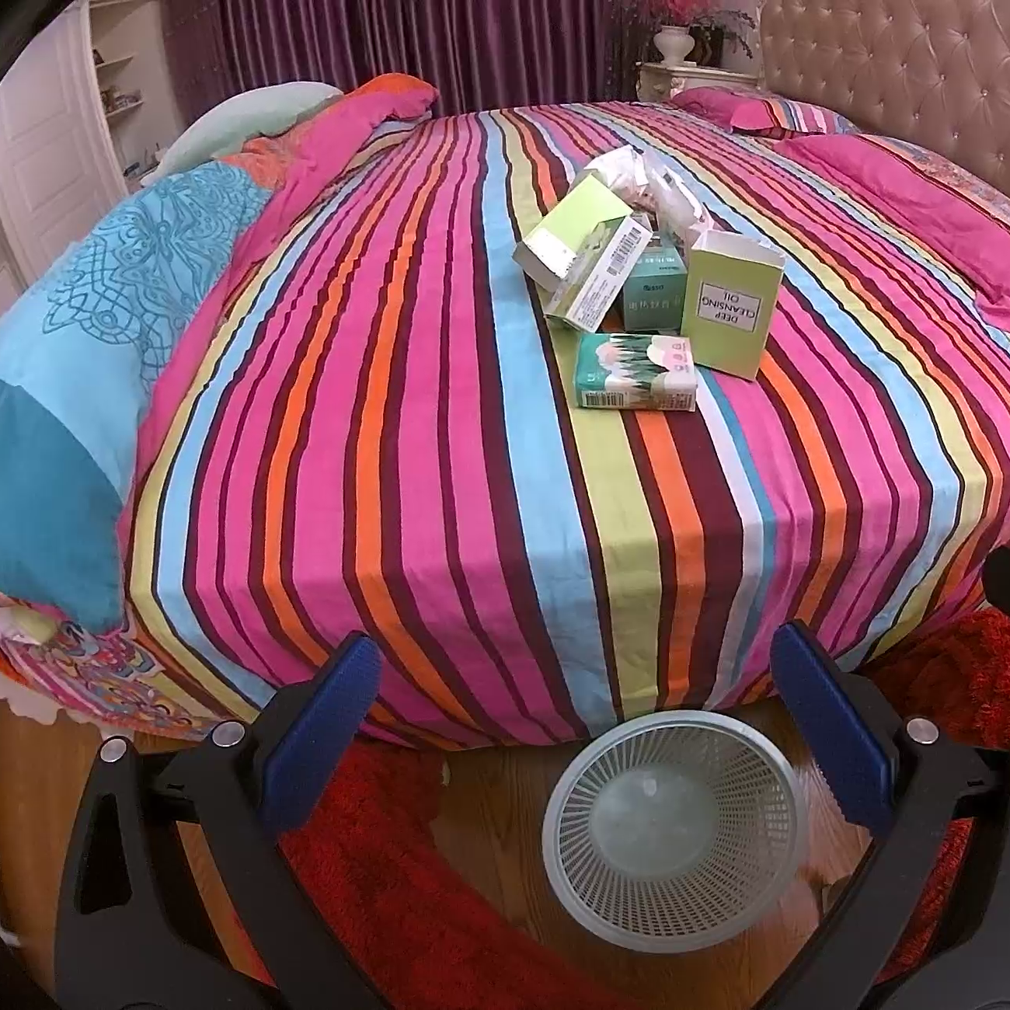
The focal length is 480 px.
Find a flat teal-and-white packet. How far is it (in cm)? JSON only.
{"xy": [637, 374], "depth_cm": 26.4}
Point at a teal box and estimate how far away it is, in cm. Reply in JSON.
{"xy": [653, 292], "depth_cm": 30.2}
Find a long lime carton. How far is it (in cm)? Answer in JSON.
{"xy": [578, 223], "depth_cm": 31.3}
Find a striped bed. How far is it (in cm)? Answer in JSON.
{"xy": [419, 467], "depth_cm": 26.8}
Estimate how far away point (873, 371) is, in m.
0.301
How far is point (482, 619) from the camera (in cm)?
25.8
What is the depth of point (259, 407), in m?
0.304
